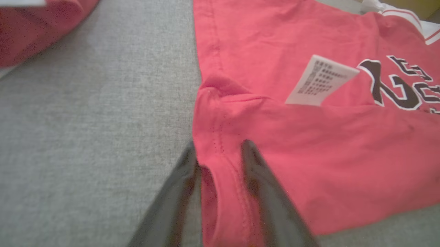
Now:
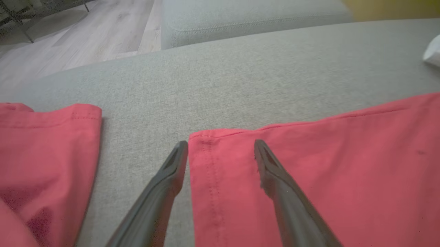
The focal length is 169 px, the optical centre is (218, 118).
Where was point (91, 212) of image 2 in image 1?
[96, 13]
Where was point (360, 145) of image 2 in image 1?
[310, 31]
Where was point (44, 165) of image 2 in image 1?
out of view
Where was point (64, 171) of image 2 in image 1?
out of view
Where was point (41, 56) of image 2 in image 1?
out of view
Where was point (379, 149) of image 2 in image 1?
[321, 37]
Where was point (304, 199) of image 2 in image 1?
on the gripper
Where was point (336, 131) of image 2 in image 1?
[297, 19]
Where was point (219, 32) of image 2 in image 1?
out of view
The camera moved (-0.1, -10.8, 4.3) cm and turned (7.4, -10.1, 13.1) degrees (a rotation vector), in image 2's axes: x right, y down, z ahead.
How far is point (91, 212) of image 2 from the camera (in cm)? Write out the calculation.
Same point in image 1: (96, 13)
Lens distortion: too large to triangulate
Estimated depth ~ 11.0 cm
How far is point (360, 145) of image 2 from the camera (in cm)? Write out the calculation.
Same point in image 1: (310, 31)
Lens distortion: small
Corrected for the turn = (310, 31) rotated by (-7.4, 10.1, -13.1) degrees = (323, 27)
Shift in y = 27 - 145 = -118 px
Pixels from centre = 27 - 118 = -91 px
Depth = (focal length * move down - pixels from centre * move ahead) / shift = (169 * (-10.8) - (-91) * 4.3) / (-118) = (-1825.2 - (-391.3)) / (-118) = -1433.9 / (-118) = 12.2 cm
